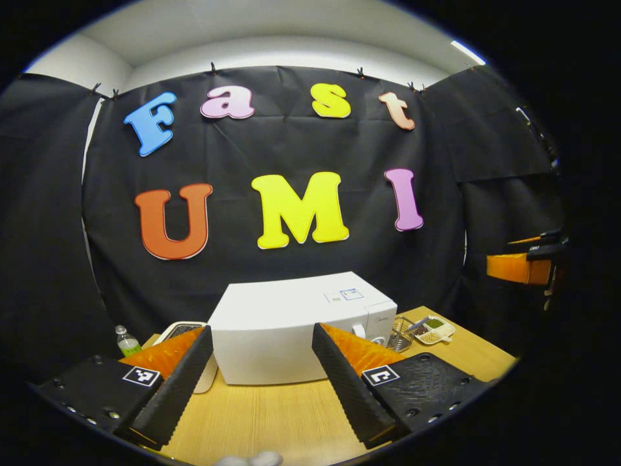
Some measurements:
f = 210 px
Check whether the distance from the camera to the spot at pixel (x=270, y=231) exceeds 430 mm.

Yes.

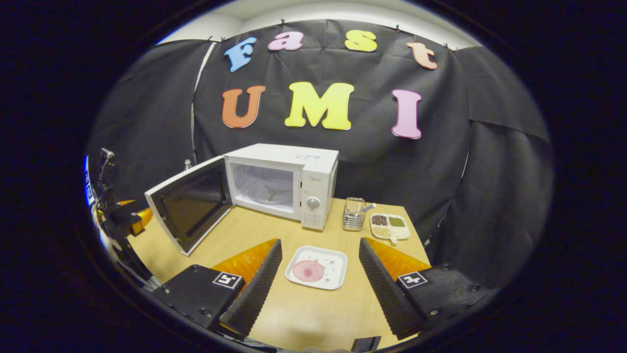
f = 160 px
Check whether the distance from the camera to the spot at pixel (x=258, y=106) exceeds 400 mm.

Yes.

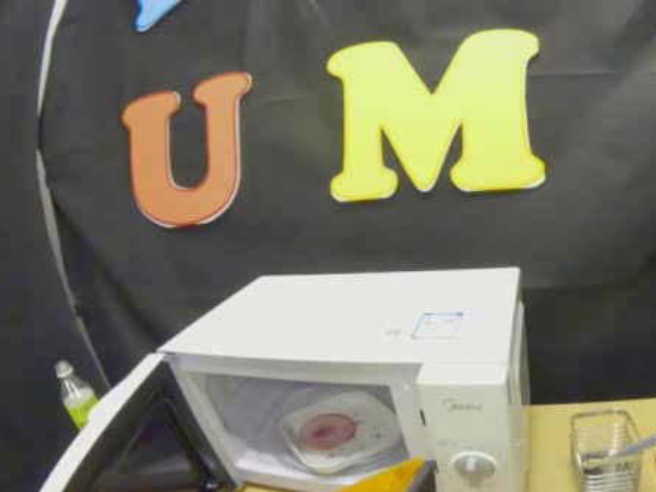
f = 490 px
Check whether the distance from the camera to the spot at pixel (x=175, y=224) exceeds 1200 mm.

No.

